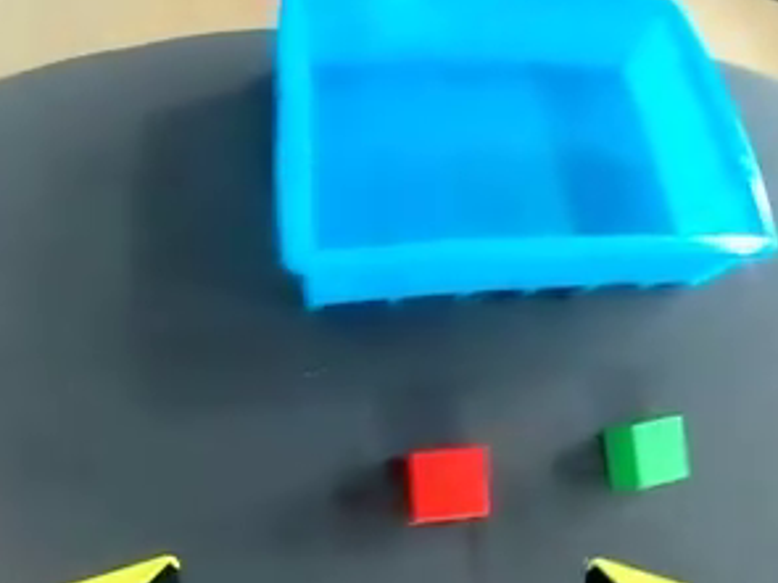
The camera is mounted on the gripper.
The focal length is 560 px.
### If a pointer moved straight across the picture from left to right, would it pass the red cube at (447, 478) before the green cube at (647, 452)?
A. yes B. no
A. yes

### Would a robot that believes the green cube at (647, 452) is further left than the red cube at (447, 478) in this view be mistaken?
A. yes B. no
A. yes

